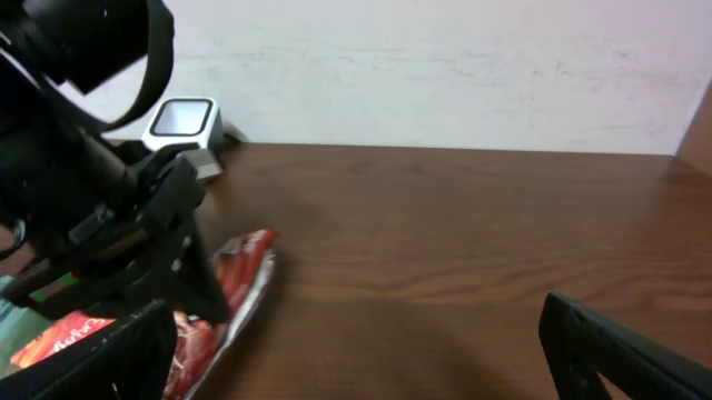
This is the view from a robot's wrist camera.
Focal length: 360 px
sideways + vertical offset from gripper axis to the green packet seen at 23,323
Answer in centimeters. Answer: Move the gripper 23.0 centimeters left and 11.2 centimeters down.
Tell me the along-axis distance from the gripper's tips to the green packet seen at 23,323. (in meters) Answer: Roughly 0.117 meters.
